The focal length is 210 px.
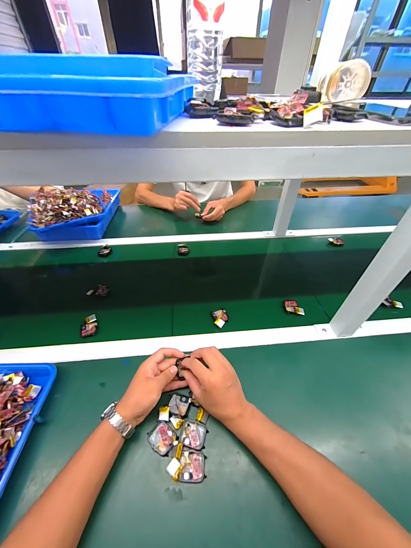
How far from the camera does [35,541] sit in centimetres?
25.0

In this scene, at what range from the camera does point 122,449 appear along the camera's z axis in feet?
1.173

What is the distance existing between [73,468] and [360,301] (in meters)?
0.561

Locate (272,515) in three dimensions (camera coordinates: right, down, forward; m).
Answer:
(0.095, 0.342, 0.303)

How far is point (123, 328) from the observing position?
22.31 inches

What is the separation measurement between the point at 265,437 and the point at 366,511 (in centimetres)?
12.7

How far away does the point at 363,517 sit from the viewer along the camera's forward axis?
0.252 metres

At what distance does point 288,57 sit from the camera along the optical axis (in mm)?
1787

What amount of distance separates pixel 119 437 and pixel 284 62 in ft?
8.715

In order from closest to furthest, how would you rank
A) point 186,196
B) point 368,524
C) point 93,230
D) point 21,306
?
point 368,524
point 93,230
point 186,196
point 21,306

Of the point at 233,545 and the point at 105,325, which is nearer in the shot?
the point at 233,545

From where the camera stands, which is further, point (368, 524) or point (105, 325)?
point (105, 325)

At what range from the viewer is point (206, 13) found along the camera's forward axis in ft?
1.111

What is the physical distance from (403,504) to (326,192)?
2455 mm

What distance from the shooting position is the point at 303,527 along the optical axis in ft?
0.948

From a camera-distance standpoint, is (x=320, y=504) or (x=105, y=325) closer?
(x=320, y=504)

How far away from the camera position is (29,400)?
39.9 centimetres

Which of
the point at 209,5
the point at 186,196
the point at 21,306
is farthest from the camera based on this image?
the point at 21,306

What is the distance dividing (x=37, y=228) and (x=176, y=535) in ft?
2.647

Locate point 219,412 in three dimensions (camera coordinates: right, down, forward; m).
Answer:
(0.023, 0.229, 0.354)

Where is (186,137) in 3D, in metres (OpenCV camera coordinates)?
(-0.022, -0.155, 0.244)

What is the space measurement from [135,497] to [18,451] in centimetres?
19.8

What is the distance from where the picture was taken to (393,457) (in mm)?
352
